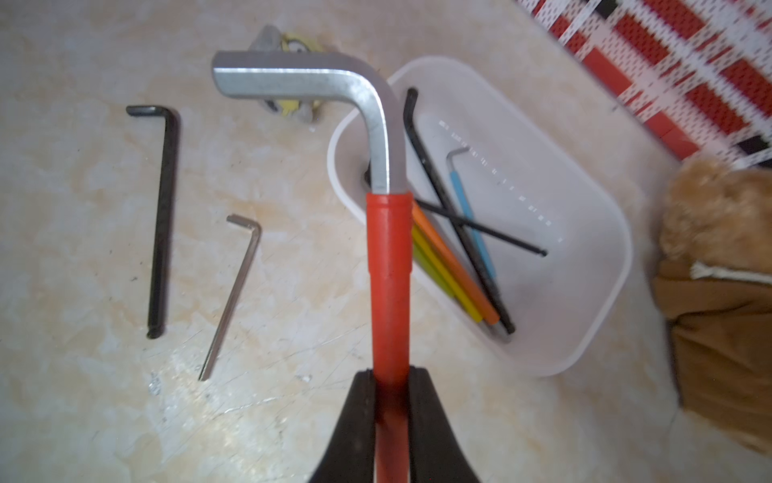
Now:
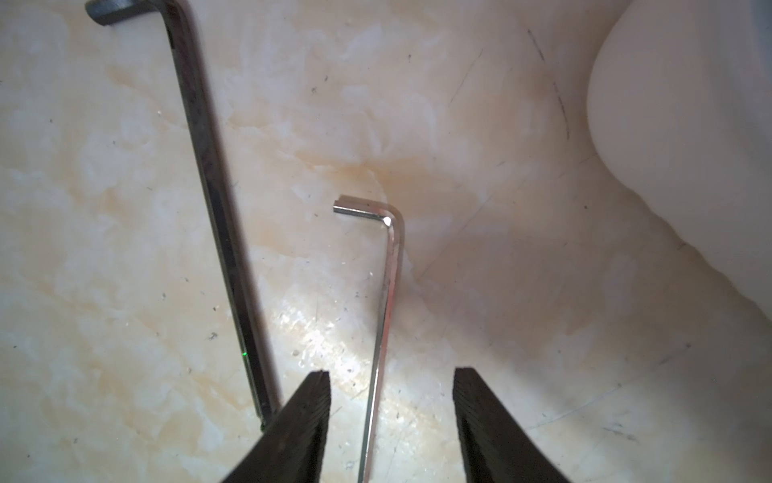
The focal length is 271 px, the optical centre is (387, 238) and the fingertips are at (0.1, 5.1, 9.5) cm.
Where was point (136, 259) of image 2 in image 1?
[100, 229]
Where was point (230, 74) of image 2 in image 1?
[192, 150]
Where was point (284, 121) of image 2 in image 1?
[213, 175]
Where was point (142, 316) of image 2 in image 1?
[90, 262]
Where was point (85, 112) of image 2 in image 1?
[101, 150]
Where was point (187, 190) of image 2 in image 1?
[147, 198]
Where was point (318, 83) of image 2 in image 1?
[235, 163]
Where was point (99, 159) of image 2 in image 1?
[99, 174]
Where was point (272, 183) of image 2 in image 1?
[198, 202]
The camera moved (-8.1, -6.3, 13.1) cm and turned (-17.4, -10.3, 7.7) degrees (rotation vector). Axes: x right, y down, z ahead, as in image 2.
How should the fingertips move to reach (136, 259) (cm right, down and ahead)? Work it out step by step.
Match in image 1: (100, 229)
Lens distortion: small
Corrected for the turn = (100, 229) rotated by (17.4, 10.3, -7.7) degrees = (177, 183)
Disparity in y = 183 - 259 = -76 px
Pixels from centre = 183 - 238 = -55 px
Depth = (focal length * move down - pixels from centre * move ahead) / disparity = (271 * (-6.3) - (-55) * 13.1) / (-76) = (-1707.3 - (-720.5)) / (-76) = -986.8 / (-76) = 13.0 cm
Right of the camera = (x - centre x) * depth / focal length = (136 - 387) * 13.0 / 271 = -12.0 cm
Down from the camera = (y - centre y) * depth / focal length = (259 - 238) * 13.0 / 271 = 1.0 cm
Offset = (right, down, depth) - fingertips = (-12.0, 1.0, 13.0) - (0.1, 5.1, 9.5) = (-12.1, -4.1, 3.5) cm
Would the fingertips close on that exact spot? no
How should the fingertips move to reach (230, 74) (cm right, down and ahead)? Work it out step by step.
Match in image 1: (192, 150)
Lens distortion: small, but non-square pixels can throw off triangulation
Depth ≈ 12.6 cm
Right of the camera ≈ -7.3 cm
Down from the camera ≈ -7.1 cm
Offset = (right, down, depth) - fingertips = (-7.3, -7.1, 12.6) - (0.1, 5.1, 9.5) = (-7.4, -12.2, 3.1) cm
Would the fingertips close on that exact spot? no
